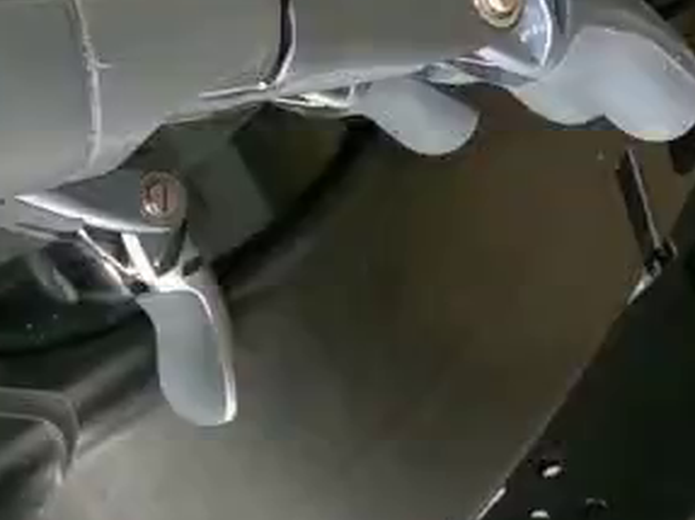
camera range to the point at [691, 393]: 337 mm
camera range to the point at [524, 499]: 330 mm
camera range to the point at [531, 230]: 230 mm
camera range to the point at [219, 201]: 182 mm
camera range to the point at [42, 393]: 183 mm
camera range to the point at [500, 364]: 228 mm
the point at [66, 310] z distance from camera: 187 mm
dist the point at [219, 201] to the point at [524, 499]: 190 mm
